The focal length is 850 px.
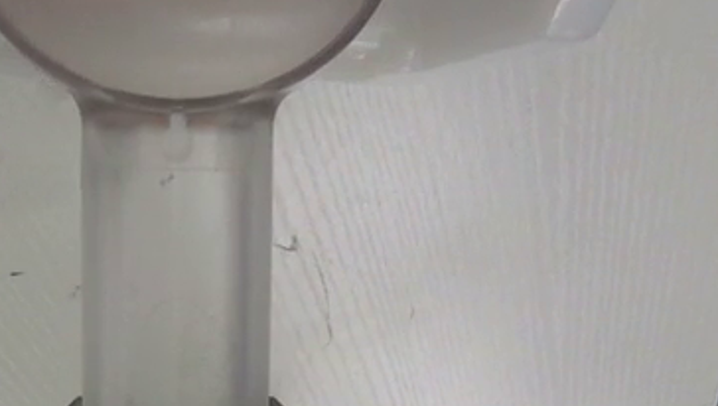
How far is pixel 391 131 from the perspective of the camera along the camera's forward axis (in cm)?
23.5

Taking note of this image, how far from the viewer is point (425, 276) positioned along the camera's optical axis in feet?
0.912

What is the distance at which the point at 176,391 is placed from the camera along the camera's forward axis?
11.3 cm

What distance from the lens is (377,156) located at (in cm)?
24.0

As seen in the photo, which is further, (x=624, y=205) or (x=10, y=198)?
(x=624, y=205)

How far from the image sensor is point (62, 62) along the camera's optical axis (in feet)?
0.337

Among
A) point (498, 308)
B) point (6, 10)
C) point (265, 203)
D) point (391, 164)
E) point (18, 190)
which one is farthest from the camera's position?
point (498, 308)

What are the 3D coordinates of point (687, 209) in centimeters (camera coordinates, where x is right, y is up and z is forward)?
(9.6, -0.3, 28.1)

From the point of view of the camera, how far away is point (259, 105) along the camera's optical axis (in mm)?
115

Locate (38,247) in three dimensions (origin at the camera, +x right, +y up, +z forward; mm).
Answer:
(-92, -12, 234)

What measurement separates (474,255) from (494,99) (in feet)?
0.191

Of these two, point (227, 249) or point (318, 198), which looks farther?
point (318, 198)

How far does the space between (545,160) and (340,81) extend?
69 mm

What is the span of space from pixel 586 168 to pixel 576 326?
7.4 centimetres

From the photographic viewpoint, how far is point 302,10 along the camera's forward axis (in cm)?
10.9

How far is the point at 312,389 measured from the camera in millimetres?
307

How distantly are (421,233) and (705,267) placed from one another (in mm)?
101

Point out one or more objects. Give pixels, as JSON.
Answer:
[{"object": "clear scoop", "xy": [176, 282]}]
